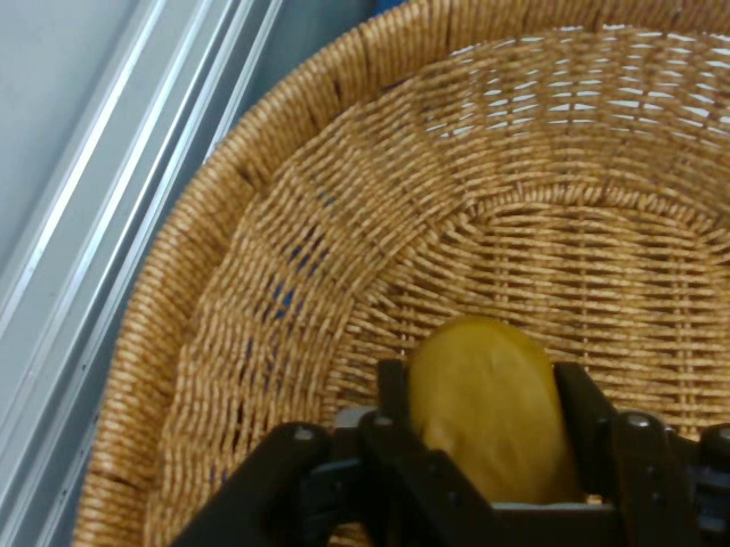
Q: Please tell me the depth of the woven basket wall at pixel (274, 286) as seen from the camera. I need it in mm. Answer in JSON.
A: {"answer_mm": 235}
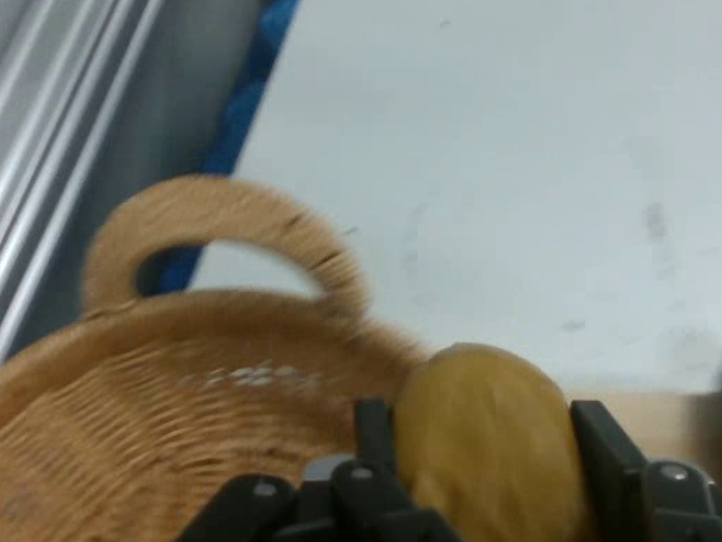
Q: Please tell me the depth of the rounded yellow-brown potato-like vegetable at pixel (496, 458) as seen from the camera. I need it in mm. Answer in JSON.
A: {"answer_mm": 155}
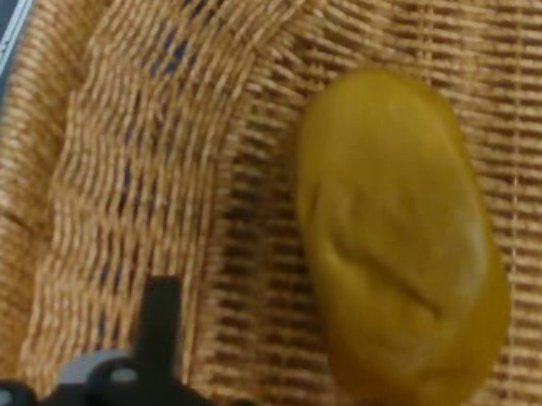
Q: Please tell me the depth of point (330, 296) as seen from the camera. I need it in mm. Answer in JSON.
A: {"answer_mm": 241}
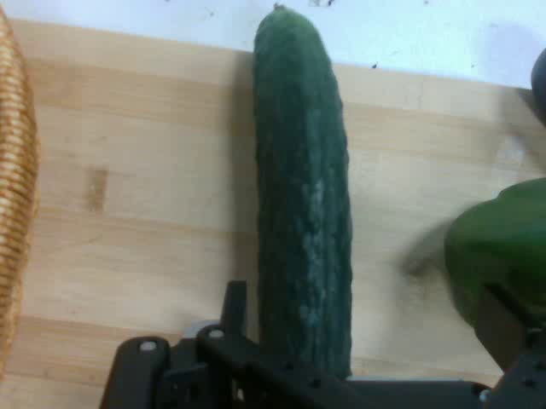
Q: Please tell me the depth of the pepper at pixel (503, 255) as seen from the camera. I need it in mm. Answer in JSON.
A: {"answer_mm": 186}
